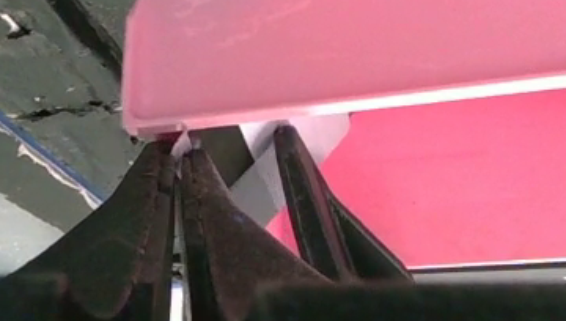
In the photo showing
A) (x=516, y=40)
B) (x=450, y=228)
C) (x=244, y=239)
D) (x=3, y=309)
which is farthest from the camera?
(x=450, y=228)

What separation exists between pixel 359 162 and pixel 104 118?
4.70 inches

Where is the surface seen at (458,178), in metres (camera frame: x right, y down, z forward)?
(0.066, 0.006, 0.273)

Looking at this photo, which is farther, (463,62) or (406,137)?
(406,137)

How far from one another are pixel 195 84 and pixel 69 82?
168 mm

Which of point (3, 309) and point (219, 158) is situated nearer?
point (3, 309)

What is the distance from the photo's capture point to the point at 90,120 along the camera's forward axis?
31.4cm

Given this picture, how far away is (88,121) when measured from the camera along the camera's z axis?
1.029ft

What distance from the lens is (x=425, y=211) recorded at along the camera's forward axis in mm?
272

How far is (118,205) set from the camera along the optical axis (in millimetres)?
105

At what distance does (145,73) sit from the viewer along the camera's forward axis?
130 mm

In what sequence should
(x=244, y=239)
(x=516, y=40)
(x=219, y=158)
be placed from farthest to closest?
(x=219, y=158), (x=516, y=40), (x=244, y=239)

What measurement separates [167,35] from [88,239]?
0.054m

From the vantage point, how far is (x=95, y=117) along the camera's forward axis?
309 mm

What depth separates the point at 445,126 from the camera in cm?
27.9

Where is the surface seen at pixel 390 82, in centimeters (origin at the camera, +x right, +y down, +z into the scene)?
(1.8, -1.4, 12.0)

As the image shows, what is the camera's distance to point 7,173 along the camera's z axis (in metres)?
0.365

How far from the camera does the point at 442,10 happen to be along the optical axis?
12.3 cm

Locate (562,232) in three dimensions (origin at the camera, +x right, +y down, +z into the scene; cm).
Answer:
(9.8, 2.4, 26.1)

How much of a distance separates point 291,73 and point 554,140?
6.90 inches

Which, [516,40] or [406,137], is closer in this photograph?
[516,40]

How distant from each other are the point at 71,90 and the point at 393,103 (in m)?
0.199

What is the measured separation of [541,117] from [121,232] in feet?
0.708
